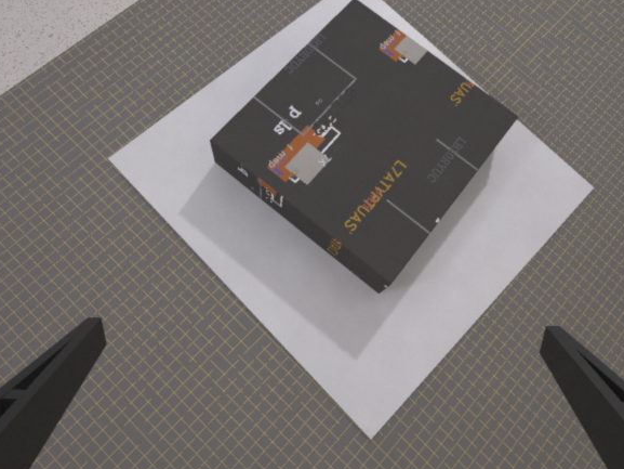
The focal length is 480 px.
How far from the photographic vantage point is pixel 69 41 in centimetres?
129.5

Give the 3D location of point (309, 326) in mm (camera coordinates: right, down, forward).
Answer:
(-2, 71, 365)

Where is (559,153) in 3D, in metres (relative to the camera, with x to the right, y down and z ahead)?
(0.225, -0.074, 0.433)

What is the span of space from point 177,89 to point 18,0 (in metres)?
1.245

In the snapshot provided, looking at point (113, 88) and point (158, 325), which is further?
point (113, 88)

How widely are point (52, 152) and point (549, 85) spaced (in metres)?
0.449

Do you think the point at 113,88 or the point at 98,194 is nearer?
the point at 98,194

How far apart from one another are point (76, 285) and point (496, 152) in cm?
36.6

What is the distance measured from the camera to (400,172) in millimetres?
366

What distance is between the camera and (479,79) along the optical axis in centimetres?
44.8

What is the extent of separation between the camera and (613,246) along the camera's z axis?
16.17 inches

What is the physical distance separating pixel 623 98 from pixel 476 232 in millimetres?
214

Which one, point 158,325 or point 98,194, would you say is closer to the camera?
point 158,325

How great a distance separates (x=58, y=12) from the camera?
1.318 metres

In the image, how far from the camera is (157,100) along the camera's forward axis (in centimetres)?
41.1

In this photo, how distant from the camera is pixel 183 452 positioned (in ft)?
1.095

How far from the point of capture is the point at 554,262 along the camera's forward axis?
0.401 m
